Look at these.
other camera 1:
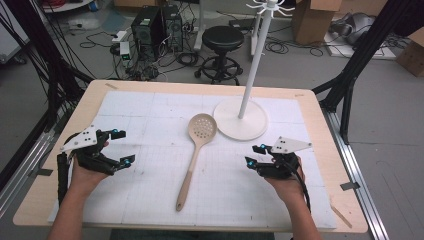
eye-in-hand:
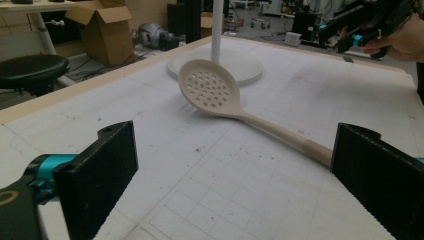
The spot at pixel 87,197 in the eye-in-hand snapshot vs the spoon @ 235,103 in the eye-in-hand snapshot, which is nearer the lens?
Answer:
The spot at pixel 87,197 in the eye-in-hand snapshot is closest.
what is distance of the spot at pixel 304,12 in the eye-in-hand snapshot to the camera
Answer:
3.001 metres, roughly.
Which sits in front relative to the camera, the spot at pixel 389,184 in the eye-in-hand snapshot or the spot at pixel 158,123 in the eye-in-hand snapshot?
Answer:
It looks like the spot at pixel 389,184 in the eye-in-hand snapshot is nearer.
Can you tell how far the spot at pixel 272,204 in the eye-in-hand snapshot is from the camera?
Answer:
It's 0.201 metres away.
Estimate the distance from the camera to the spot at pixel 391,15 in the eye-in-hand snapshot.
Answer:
It's about 0.328 metres away.
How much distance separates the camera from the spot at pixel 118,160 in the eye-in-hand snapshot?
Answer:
About 0.076 metres.
